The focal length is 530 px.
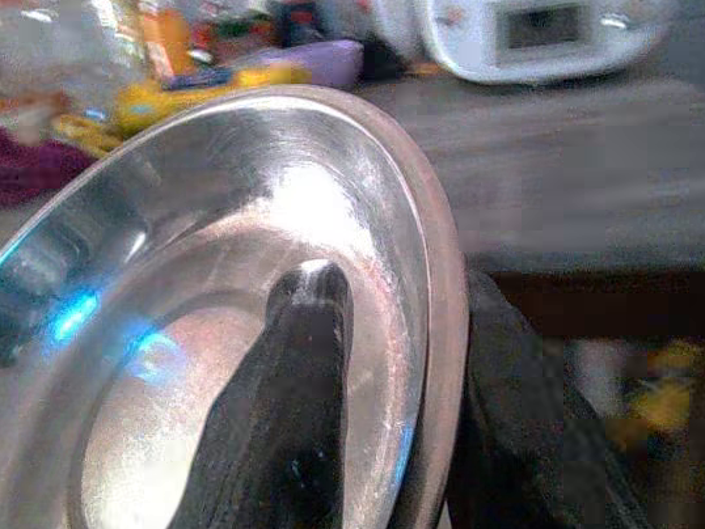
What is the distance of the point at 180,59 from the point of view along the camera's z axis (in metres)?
0.765

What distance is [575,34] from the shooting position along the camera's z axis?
0.572m

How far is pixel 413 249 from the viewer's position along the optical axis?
0.098 m

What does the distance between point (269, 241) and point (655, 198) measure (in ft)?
0.825

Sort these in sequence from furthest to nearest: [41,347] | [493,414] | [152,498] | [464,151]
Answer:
1. [464,151]
2. [41,347]
3. [152,498]
4. [493,414]

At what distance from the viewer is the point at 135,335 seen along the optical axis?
0.575 feet

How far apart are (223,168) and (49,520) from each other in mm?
112

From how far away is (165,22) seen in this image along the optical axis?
738 millimetres

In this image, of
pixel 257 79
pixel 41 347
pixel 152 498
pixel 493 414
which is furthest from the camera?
pixel 257 79

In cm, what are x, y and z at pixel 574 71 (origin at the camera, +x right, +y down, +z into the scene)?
(24.0, -20.9, 56.9)

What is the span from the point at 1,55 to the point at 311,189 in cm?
109.9

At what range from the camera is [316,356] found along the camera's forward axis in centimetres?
7.0

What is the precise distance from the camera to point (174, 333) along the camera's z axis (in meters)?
0.167

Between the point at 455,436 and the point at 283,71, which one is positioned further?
the point at 283,71

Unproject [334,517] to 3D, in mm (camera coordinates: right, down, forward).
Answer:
(-2, 31, 64)

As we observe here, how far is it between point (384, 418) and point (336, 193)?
0.060m

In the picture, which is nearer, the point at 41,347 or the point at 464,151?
the point at 41,347

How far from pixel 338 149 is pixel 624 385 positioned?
0.837 metres

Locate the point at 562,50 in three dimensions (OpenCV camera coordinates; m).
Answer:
(0.229, -0.233, 0.574)

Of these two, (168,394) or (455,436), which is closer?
(455,436)

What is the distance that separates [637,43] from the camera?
1.809ft

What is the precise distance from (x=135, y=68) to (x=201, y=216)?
2.763 feet

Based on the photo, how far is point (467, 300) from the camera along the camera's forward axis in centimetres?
7.6
